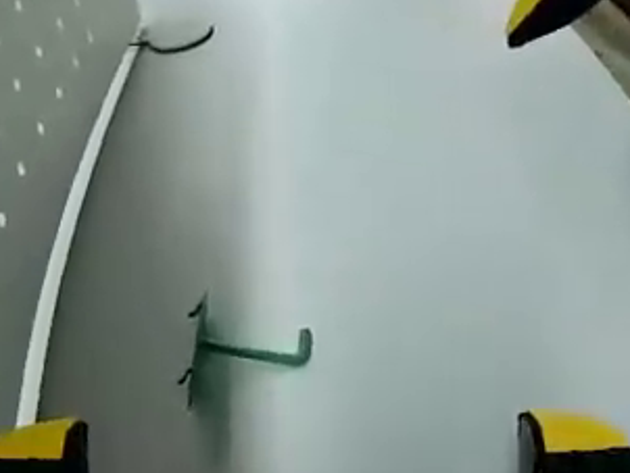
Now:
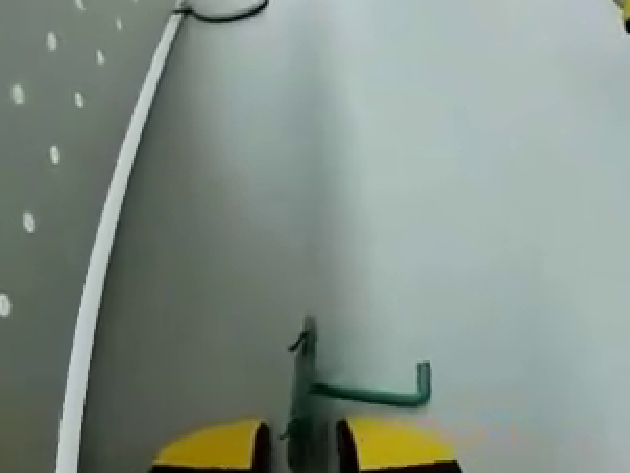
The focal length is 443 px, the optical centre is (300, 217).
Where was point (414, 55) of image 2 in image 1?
[334, 70]
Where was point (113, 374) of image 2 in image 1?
[66, 337]
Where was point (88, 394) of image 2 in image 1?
[47, 354]
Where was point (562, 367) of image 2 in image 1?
[441, 337]
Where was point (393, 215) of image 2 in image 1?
[294, 208]
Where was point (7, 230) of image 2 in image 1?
out of view
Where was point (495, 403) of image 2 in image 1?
[372, 364]
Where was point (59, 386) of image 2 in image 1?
[22, 343]
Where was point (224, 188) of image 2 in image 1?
[159, 191]
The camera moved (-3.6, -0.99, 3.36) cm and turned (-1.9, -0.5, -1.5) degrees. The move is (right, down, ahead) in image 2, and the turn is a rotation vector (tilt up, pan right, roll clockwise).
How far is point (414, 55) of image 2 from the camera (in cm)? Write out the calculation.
Same point in image 1: (334, 70)
Lens distortion: too large to triangulate
Estimated depth ≈ 22.3 cm
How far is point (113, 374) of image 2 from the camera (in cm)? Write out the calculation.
Same point in image 1: (66, 337)
Lens distortion: too large to triangulate
Estimated depth ≈ 13.4 cm
